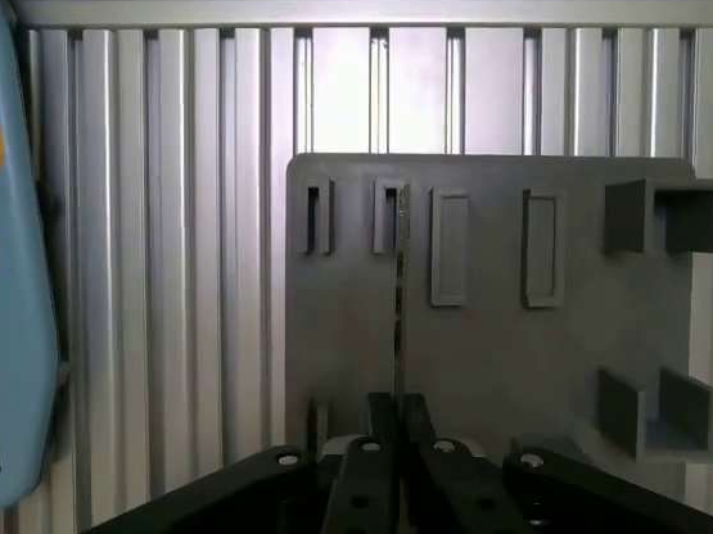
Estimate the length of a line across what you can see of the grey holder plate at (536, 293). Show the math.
Physical size: about 20.5 cm
Opposite edges: (286, 320), (687, 328)
Size in the image = sqrt((687 - 286)^2 + (328 - 320)^2) = 401 px
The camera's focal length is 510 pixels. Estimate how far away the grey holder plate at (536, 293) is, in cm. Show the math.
Depth = focal length * physical size / size in the image = 510 * 20.5 / 401 = 26.1 cm
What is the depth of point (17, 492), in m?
0.24
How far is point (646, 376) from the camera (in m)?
0.26
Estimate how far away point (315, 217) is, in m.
0.25
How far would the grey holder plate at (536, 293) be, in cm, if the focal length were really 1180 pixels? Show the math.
Depth = focal length * physical size / size in the image = 1180 * 20.5 / 401 = 60.3 cm
